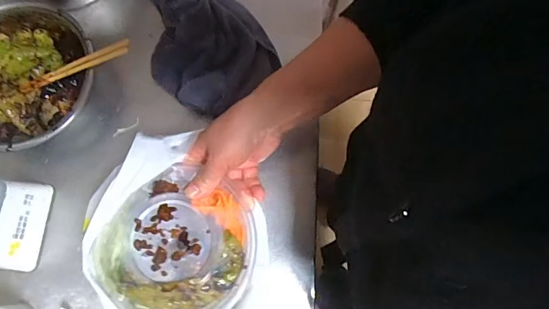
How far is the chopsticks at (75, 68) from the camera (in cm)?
49.4
